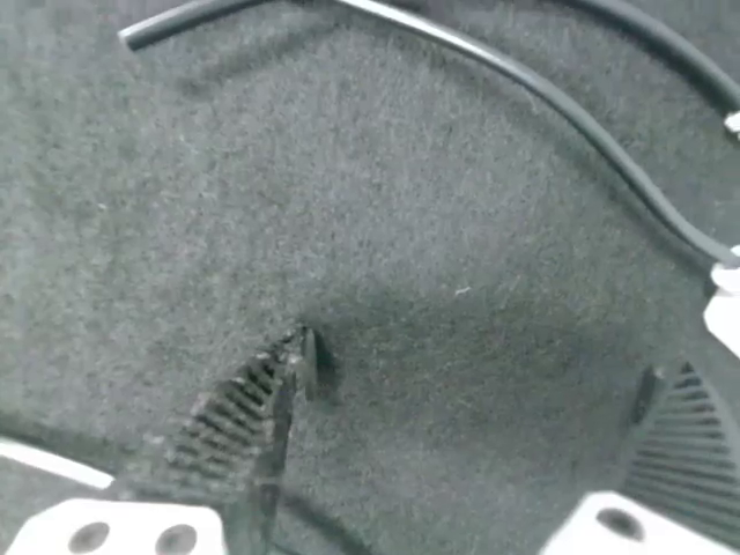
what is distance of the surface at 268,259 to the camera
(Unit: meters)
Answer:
About 0.115m
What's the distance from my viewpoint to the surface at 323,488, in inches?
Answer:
About 5.0in
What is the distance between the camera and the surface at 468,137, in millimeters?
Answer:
About 110mm
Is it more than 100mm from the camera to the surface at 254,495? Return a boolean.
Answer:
False
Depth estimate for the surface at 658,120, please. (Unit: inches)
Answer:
About 4.3in
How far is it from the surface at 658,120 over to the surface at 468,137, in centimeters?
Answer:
About 4.0cm
